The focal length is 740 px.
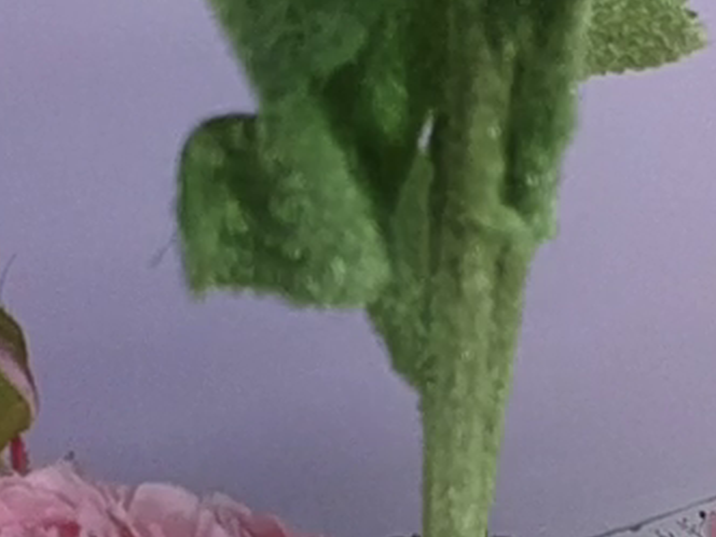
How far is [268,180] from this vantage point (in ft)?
0.224

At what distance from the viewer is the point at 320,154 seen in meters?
0.068

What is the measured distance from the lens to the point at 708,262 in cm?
58.0

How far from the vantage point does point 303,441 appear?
0.554 metres

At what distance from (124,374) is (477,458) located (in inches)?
18.59

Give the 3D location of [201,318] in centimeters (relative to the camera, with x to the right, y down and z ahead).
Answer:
(-10.9, 3.5, 50.4)

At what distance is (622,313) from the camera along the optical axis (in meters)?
0.577

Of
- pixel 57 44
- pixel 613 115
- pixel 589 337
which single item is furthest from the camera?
pixel 589 337

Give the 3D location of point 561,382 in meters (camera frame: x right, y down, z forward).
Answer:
(0.166, 0.096, 0.588)

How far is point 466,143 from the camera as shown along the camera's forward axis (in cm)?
5.9

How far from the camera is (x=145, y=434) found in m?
0.525

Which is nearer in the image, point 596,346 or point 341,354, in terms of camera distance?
point 341,354

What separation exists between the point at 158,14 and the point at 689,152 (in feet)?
1.349

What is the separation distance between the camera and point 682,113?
52.7 centimetres

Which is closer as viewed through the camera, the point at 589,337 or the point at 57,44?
the point at 57,44

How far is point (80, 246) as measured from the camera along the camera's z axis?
46.9cm

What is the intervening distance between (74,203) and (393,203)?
432mm

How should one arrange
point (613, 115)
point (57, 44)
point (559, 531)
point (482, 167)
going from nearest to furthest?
point (482, 167)
point (57, 44)
point (613, 115)
point (559, 531)

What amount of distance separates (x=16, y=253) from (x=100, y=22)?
162mm

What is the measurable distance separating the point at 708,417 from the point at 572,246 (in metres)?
0.257

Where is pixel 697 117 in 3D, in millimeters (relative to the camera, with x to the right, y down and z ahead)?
(269, -117, 530)

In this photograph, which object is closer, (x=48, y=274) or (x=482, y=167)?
(x=482, y=167)

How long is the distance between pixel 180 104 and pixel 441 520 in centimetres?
41.7
